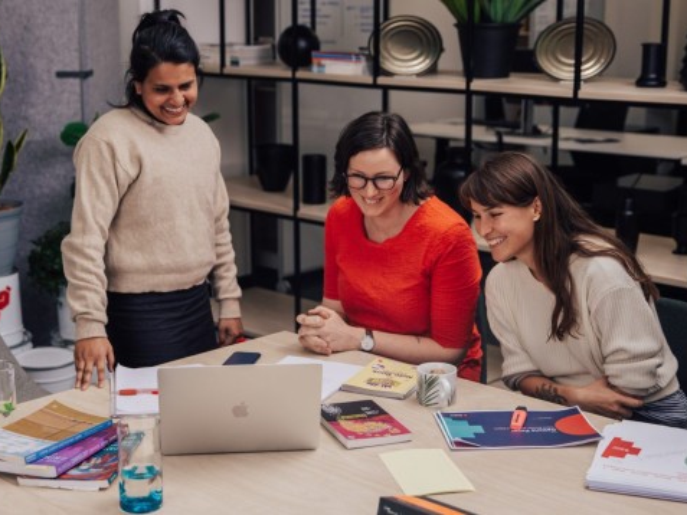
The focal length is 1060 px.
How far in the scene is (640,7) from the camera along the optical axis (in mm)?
5757

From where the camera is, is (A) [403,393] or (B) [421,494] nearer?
(B) [421,494]

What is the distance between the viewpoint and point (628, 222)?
3.22 meters

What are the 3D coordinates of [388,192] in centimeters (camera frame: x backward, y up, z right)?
(-238, 15, 10)

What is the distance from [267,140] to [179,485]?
10.6ft

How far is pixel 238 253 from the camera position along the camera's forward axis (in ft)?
16.0

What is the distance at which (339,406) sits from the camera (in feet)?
6.79

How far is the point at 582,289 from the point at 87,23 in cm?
258

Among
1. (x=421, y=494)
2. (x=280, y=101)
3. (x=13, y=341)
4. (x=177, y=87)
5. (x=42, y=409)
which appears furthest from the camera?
(x=280, y=101)

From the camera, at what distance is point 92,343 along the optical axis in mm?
2375

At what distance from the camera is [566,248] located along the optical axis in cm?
216

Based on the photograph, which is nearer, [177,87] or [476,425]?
[476,425]

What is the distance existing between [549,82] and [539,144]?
1809mm

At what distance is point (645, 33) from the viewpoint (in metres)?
5.70

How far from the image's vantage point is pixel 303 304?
14.9ft

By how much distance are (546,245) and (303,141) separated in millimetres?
2904

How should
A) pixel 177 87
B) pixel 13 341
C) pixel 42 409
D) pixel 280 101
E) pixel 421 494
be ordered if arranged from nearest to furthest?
1. pixel 421 494
2. pixel 42 409
3. pixel 177 87
4. pixel 13 341
5. pixel 280 101

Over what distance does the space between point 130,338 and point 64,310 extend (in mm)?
1495

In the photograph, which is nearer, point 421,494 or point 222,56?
point 421,494

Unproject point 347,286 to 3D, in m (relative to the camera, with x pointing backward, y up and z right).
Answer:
(-2.54, -0.07, 0.01)

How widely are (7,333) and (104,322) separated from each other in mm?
1584

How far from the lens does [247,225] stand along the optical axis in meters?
4.89

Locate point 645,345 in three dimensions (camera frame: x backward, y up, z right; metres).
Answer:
(-2.10, -0.17, 0.59)
